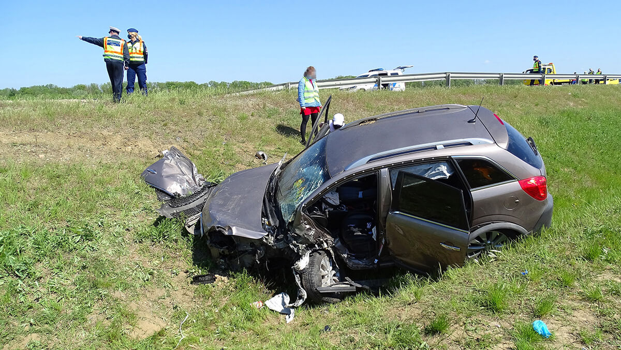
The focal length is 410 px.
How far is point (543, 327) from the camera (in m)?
3.180
